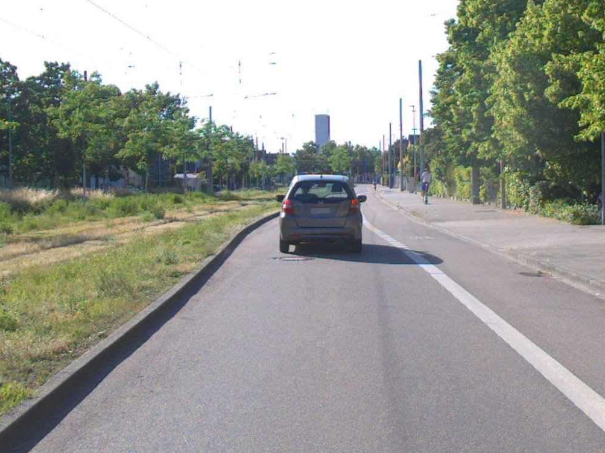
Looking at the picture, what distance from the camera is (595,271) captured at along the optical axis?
1440 centimetres

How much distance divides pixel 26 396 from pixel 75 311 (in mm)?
3793

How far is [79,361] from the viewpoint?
24.4ft

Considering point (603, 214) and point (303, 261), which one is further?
point (603, 214)

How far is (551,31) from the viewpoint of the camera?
28.6 meters

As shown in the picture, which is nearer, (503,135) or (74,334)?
(74,334)

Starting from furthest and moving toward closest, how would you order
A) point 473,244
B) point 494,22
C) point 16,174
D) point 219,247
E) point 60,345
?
point 16,174 → point 494,22 → point 473,244 → point 219,247 → point 60,345

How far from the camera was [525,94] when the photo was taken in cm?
2912

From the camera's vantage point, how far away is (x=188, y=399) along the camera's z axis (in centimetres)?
677

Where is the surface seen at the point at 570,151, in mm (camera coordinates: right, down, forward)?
(8003, -2125, 28588)

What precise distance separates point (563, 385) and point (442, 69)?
125 ft

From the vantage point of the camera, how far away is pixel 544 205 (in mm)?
34242

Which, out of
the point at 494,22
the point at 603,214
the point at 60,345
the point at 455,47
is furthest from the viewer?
the point at 455,47

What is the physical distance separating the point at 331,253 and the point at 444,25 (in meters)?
28.8

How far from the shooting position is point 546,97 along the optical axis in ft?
92.9

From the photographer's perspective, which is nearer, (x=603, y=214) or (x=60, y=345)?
(x=60, y=345)

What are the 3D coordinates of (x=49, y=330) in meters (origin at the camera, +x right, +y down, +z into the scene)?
(-2.12, 0.83, 8.36)

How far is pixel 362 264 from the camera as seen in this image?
16.9m

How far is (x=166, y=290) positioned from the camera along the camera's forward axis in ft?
39.1

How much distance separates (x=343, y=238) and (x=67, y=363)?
11046 millimetres

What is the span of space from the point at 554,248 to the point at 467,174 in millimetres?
36727

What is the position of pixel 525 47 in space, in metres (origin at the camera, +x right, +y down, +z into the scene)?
(6.79, -5.18, 29.13)

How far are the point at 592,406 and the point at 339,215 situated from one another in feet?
40.1
